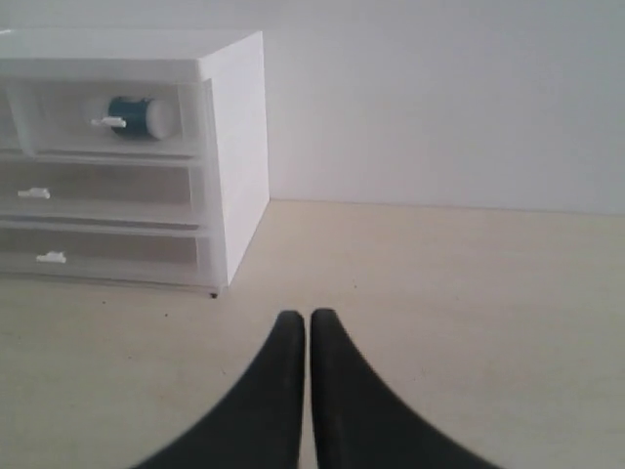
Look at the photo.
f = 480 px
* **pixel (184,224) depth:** 47.3cm.
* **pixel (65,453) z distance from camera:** 32.9cm.
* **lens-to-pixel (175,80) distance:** 39.2cm.
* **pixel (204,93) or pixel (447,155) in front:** Pixel (204,93).
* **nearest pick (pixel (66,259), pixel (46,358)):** Pixel (46,358).
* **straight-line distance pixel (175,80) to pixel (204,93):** 2.8cm.
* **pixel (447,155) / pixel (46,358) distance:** 51.1cm.
